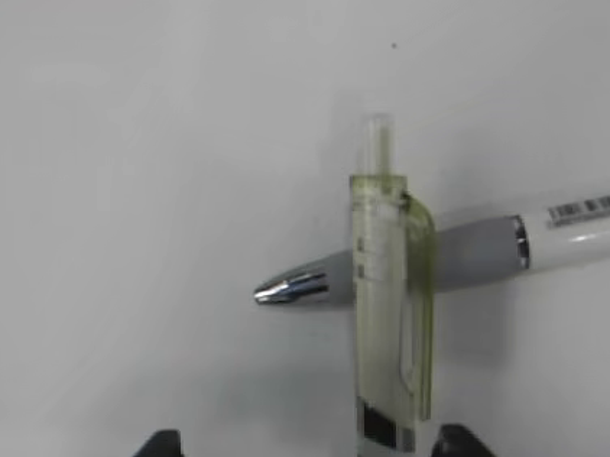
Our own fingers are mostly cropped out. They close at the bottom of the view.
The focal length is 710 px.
jaw tips to the white pen near [568, 224] forward along the gripper's pointing direction (inches): 1.2
left-right and up-down from the gripper axis to the white pen near [568, 224] (inches): right 2.1, up 1.1
